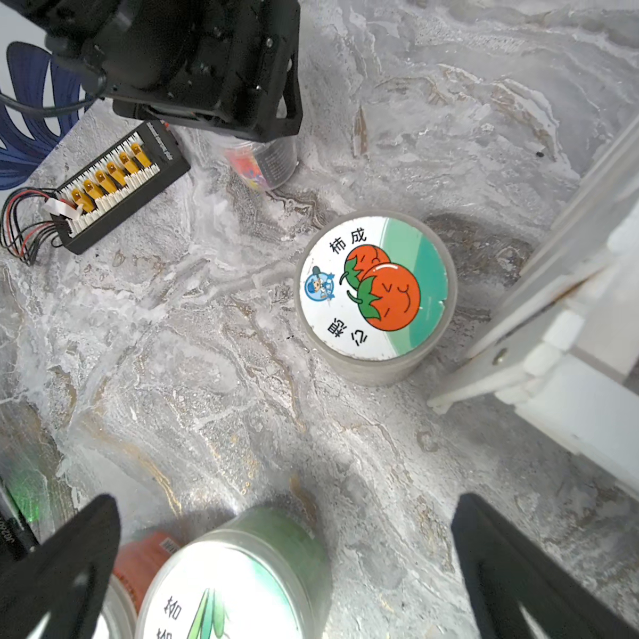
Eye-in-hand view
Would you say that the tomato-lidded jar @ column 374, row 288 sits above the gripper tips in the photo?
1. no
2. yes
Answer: 2
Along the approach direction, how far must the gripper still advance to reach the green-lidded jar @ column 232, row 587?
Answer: 1.2 inches
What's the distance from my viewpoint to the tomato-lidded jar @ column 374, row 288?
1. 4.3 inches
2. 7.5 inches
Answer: 2
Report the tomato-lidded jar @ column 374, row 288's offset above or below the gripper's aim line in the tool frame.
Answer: up 0.5 inches
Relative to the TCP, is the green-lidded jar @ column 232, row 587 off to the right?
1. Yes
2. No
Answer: 2
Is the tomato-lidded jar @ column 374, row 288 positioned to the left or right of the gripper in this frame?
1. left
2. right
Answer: 2
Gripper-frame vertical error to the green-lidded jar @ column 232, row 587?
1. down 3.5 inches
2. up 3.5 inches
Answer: 1
